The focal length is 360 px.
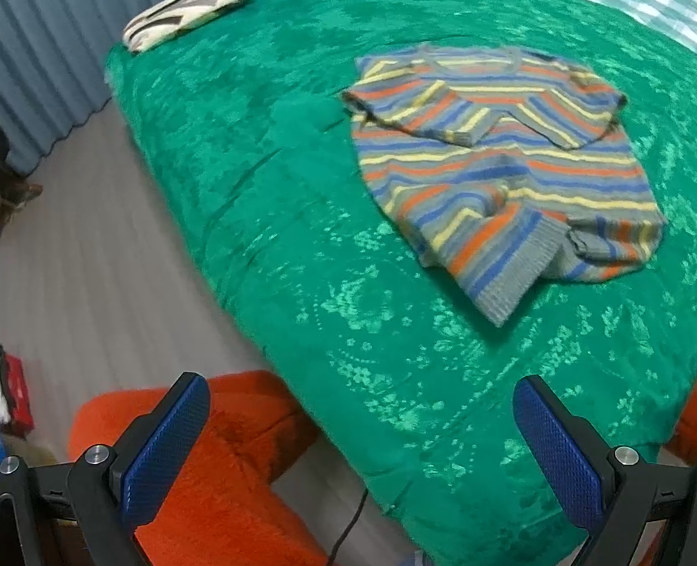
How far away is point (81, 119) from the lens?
5.253 ft

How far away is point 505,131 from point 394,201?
19.7 cm

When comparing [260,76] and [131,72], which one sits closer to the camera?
[260,76]

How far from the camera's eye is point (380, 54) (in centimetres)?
51.7

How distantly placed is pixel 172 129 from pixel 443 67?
0.443 meters

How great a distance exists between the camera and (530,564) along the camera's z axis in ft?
0.616

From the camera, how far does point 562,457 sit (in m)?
0.074

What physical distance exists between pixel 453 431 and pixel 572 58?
0.655 meters

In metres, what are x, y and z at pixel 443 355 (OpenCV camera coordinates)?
(0.076, 0.059, 0.282)

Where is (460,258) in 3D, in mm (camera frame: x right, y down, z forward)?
(84, -18, 265)

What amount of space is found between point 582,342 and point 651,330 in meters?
0.080

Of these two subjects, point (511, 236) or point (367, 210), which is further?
point (367, 210)

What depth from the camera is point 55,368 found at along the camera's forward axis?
2.892 feet

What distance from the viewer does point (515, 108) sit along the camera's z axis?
16.51 inches

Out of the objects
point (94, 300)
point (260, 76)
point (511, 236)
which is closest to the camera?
point (511, 236)

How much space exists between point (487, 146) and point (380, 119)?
0.452 ft

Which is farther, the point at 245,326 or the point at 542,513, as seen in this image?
the point at 245,326

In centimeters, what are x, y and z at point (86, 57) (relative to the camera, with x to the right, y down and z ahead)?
(-149.7, -125.3, 135.2)

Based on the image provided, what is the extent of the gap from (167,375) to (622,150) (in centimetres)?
103.9

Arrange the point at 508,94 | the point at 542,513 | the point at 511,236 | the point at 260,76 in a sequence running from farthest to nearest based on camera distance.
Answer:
the point at 260,76, the point at 508,94, the point at 511,236, the point at 542,513

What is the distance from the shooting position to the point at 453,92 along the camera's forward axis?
44.3 cm

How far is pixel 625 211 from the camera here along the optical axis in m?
0.302

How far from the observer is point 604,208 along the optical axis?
0.314 metres
